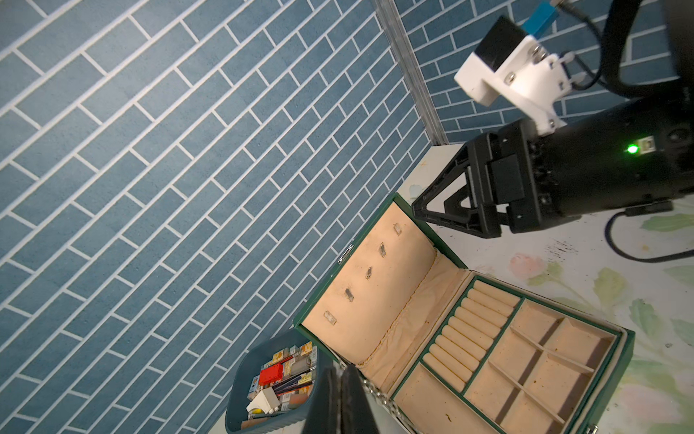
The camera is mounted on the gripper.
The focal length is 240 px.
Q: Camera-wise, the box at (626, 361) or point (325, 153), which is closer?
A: That's the box at (626, 361).
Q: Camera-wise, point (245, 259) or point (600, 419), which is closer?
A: That's point (600, 419).
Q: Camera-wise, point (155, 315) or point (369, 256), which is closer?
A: That's point (369, 256).
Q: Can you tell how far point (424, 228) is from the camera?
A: It's roughly 380 mm from the lens.
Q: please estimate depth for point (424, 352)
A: Roughly 348 mm.
